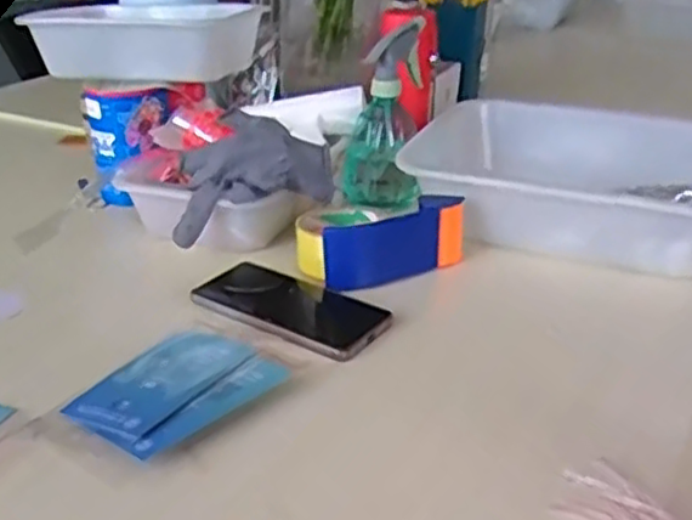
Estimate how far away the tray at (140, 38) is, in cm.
91.0
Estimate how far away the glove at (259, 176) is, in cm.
77.1
